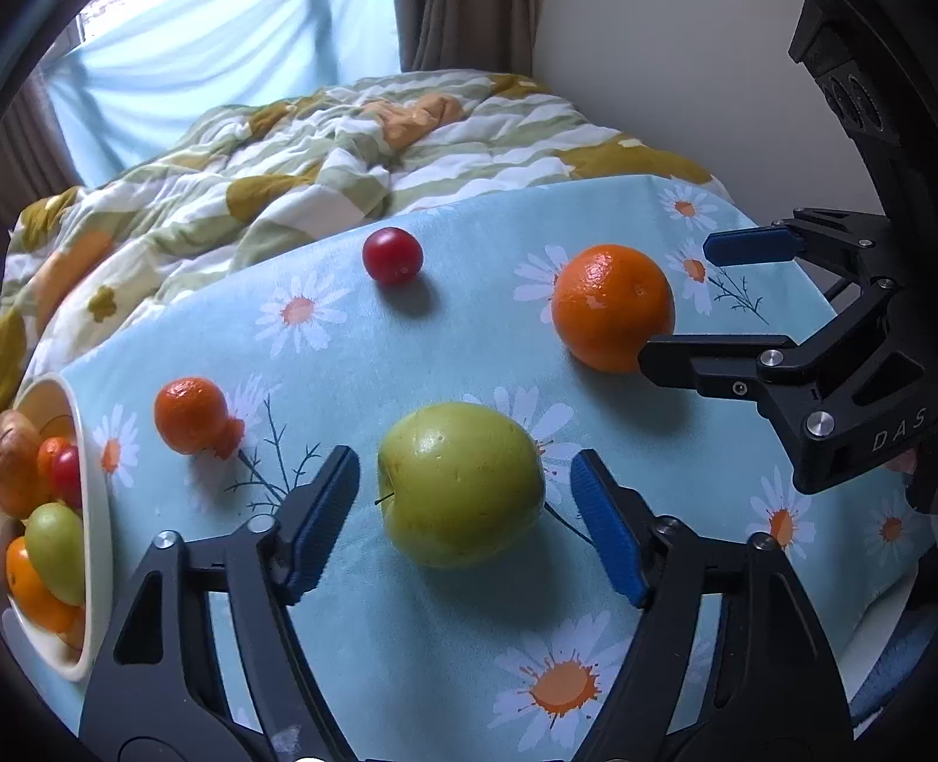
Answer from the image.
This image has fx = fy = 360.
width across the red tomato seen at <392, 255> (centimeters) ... 3.0
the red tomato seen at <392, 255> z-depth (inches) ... 6.7
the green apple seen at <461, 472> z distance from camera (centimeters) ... 9.3
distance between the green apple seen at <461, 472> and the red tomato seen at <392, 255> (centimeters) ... 11.8
